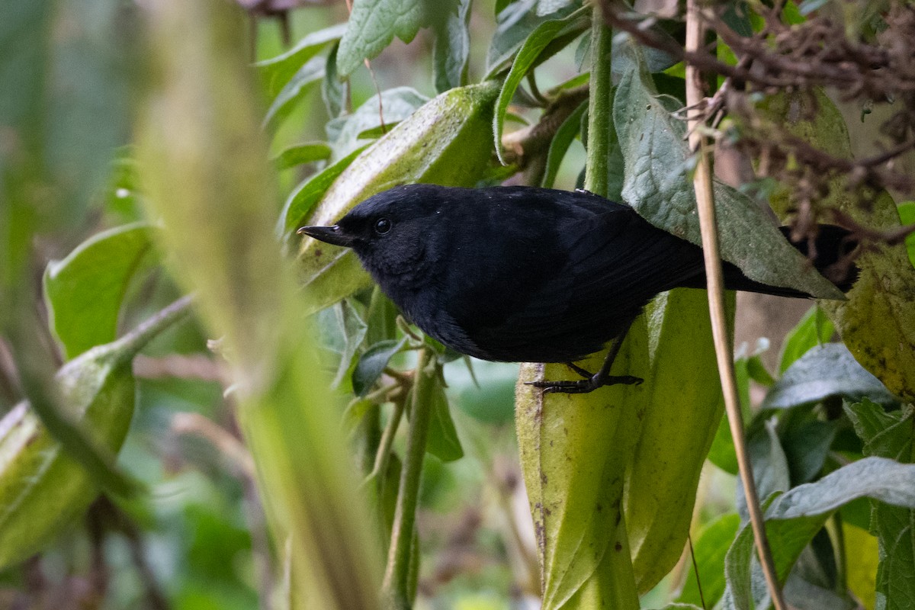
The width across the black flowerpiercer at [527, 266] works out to 4.7cm.
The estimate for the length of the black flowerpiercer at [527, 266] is 13.2cm.
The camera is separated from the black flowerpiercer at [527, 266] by 33.4cm.
